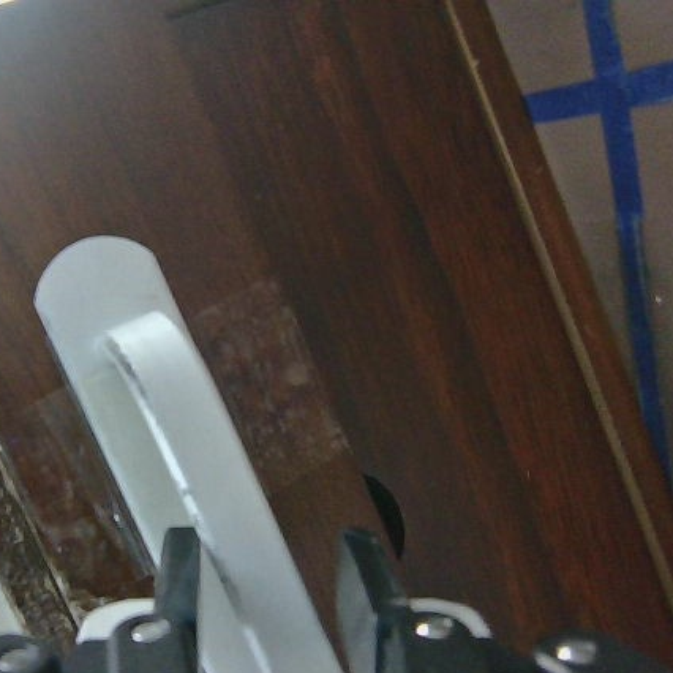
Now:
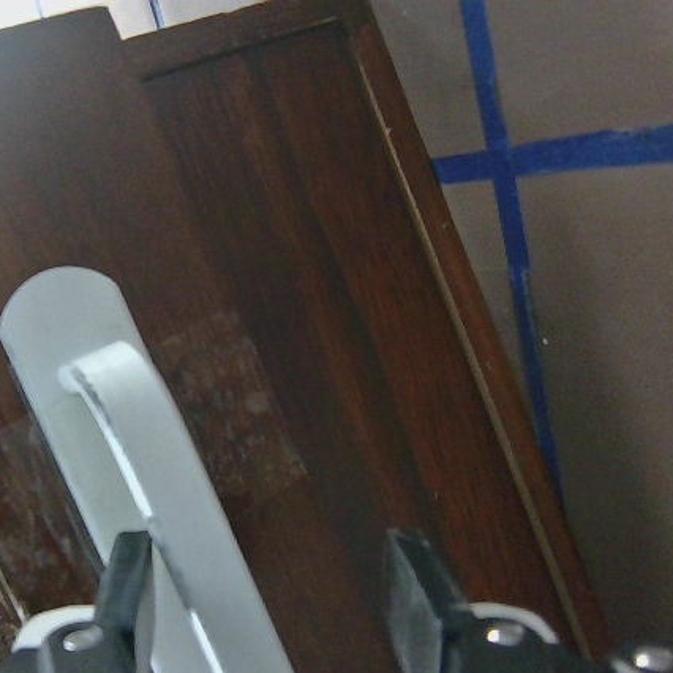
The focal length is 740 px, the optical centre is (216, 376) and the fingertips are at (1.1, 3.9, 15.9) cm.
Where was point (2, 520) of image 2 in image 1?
[42, 494]
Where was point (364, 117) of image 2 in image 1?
[448, 49]
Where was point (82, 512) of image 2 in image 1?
[120, 485]
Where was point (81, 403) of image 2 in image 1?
[116, 374]
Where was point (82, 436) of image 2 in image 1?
[119, 408]
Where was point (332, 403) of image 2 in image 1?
[412, 370]
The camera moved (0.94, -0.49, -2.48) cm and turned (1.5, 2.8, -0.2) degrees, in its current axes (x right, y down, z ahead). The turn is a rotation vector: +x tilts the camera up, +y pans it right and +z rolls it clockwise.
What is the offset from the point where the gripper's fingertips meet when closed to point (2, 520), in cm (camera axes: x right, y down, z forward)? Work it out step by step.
Match in image 1: (42, 494)
Lens distortion: small
Corrected for the turn = (42, 494) rotated by (-1.5, -2.8, 0.2) degrees = (2, 515)
Disparity in y = 515 - 520 = -5 px, too small to triangulate
Depth ≈ 20.1 cm
Right of the camera = (x - centre x) * depth / focal length = (2 - 216) * 20.1 / 740 = -5.8 cm
Down from the camera = (y - centre y) * depth / focal length = (520 - 376) * 20.1 / 740 = 3.9 cm
From the fingertips = (right, down, depth) - fingertips = (-5.8, 3.9, 20.1) - (1.1, 3.9, 15.9) = (-6.9, 0.0, 4.2) cm
Between the fingers? no
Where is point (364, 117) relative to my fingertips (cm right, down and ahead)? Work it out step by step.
Match in image 1: (448, 49)
Lens distortion: small
Corrected for the turn = (448, 49) rotated by (-1.5, -2.8, 0.2) degrees = (408, 77)
Disparity in x = 408 - 364 = 44 px
Pixels from centre = 408 - 216 = 192 px
Depth = (focal length * move right - pixels from centre * move ahead) / disparity = (740 * 0.94 - 192 * (-2.48)) / 44 = (695.6 - (-476.16)) / 44 = 1171.76 / 44 = 26.6 cm
Right of the camera = (x - centre x) * depth / focal length = (364 - 216) * 26.6 / 740 = 5.3 cm
Down from the camera = (y - centre y) * depth / focal length = (117 - 376) * 26.6 / 740 = -9.3 cm
From the fingertips = (right, down, depth) - fingertips = (5.3, -9.3, 26.6) - (1.1, 3.9, 15.9) = (4.2, -13.2, 10.7) cm
Between the fingers? no
